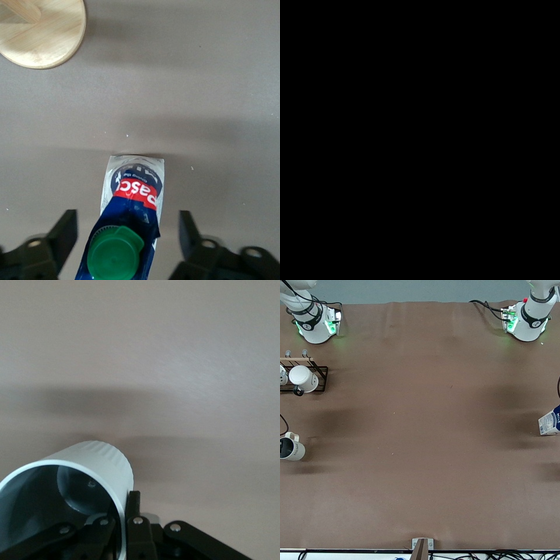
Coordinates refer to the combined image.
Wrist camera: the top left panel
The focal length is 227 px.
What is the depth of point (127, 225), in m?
0.14
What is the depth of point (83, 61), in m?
0.29
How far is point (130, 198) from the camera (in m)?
0.15
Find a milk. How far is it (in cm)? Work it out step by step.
Pixel: (131, 210)
Opposite edges: (100, 214), (159, 231)
Apparent size = √((159 - 100)² + (231 - 214)²) = 61 px
Actual size ≈ 3.9 cm
Distance = focal length × actual size / apparent size = 227 × 3.9 / 61 = 14.5 cm
